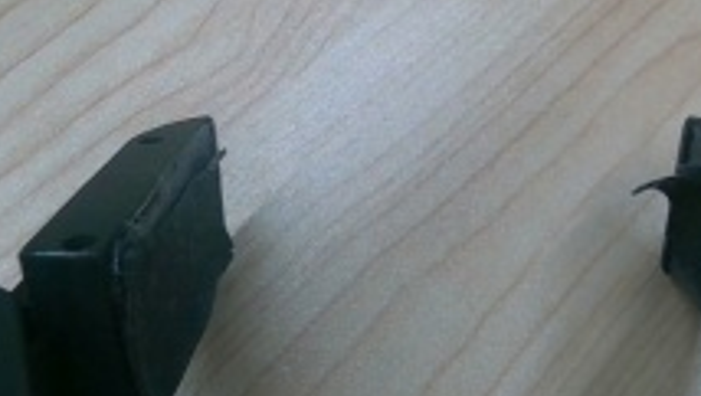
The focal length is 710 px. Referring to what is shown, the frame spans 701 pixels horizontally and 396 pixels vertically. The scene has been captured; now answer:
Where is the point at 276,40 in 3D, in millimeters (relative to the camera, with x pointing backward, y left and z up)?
(-122, 12, 27)

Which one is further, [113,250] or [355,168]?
[355,168]

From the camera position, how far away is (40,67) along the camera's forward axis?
122mm

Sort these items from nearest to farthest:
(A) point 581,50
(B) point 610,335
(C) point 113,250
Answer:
(C) point 113,250, (B) point 610,335, (A) point 581,50

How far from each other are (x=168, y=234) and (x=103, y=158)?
45mm

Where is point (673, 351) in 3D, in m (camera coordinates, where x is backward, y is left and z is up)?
(-0.096, -0.045, -0.021)

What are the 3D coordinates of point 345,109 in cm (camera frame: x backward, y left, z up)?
(-11.5, 0.1, 1.4)

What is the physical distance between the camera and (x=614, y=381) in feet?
0.311

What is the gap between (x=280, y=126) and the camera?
0.376ft

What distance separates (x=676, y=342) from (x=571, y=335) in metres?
0.015

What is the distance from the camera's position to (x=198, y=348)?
0.100 m

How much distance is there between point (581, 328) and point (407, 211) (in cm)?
3.0

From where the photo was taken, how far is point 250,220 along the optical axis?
4.25 inches

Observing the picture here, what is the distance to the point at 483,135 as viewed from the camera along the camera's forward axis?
112 millimetres

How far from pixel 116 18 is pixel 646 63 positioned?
0.301 ft

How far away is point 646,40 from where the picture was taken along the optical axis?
0.388 feet

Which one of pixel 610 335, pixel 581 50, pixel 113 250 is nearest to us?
pixel 113 250

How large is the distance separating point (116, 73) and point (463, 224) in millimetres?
63

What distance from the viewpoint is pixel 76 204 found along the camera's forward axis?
0.239 ft

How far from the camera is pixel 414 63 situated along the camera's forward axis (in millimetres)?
118

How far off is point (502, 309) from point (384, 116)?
36 millimetres

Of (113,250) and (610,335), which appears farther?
(610,335)
